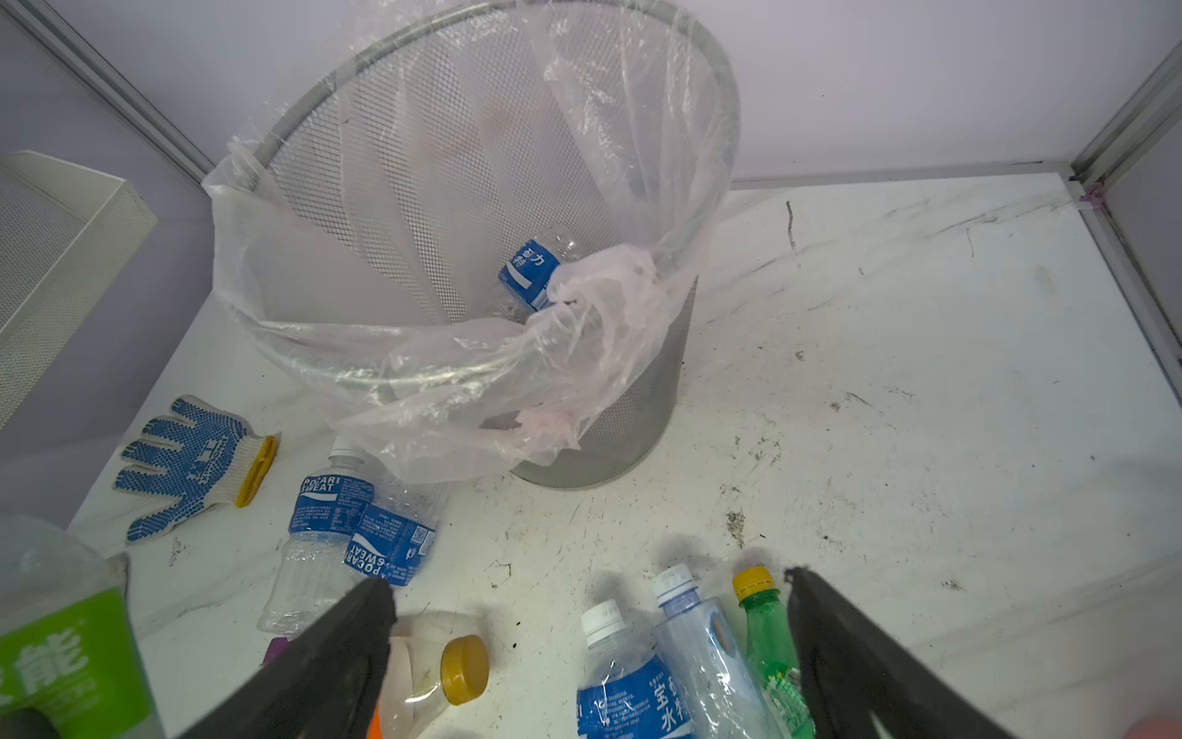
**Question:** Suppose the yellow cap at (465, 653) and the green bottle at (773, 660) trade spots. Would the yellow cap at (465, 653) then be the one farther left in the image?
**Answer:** No

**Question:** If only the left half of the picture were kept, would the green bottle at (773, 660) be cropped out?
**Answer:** Yes

